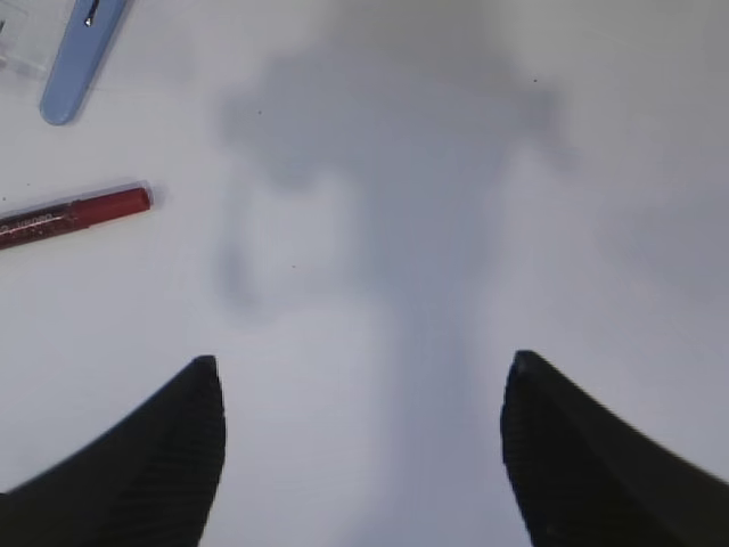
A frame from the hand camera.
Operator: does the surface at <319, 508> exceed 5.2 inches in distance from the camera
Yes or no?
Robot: Yes.
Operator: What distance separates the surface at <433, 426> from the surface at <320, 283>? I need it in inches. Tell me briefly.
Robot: roughly 3.9 inches
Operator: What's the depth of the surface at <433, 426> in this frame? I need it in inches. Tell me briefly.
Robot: It's roughly 11.8 inches from the lens.
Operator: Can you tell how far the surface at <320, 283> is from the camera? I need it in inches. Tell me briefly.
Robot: I'd say 11.3 inches.
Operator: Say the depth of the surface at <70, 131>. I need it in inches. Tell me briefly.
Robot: Somewhere near 10.6 inches.
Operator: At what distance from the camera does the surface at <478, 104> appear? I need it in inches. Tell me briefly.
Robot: 11.0 inches or so.
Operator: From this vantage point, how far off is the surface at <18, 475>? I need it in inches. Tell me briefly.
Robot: About 11.3 inches.
